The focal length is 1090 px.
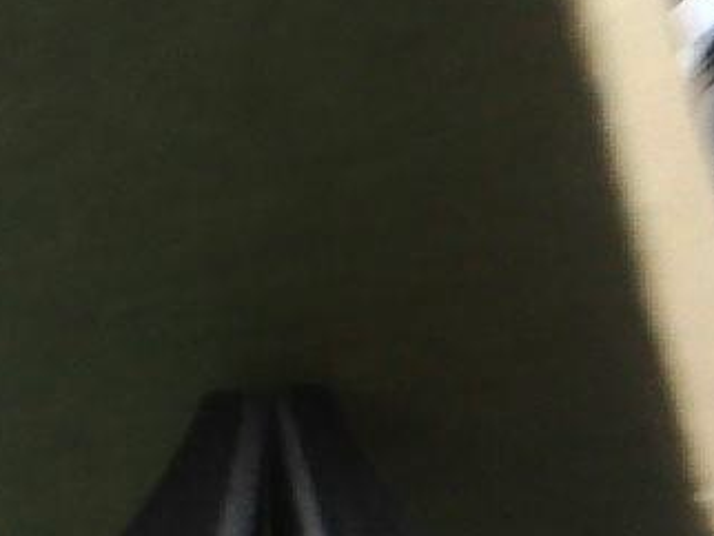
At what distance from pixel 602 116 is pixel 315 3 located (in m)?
0.03

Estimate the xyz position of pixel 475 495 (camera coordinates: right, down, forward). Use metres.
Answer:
(0.012, 0.024, 0.121)

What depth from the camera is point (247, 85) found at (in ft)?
0.34

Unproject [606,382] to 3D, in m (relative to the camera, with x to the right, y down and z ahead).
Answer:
(0.024, 0.011, 0.110)

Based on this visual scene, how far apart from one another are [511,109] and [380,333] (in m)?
0.03

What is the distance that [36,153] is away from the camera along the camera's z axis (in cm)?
11.6

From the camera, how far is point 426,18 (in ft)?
0.32

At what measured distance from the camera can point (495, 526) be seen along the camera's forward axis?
12.3cm

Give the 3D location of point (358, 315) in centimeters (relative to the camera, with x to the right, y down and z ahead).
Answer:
(0.0, 0.5, 11.4)

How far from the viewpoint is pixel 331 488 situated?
0.310 feet

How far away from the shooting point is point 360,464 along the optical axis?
0.10m

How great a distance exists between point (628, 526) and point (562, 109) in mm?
46

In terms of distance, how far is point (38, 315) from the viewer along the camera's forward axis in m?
0.13

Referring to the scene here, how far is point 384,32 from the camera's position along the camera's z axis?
0.10 metres

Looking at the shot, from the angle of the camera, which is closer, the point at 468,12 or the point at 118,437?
the point at 468,12

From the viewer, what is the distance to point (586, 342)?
109mm

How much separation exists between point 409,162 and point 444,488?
38 millimetres

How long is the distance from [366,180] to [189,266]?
0.93 inches

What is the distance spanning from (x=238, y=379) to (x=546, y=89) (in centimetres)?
4.9
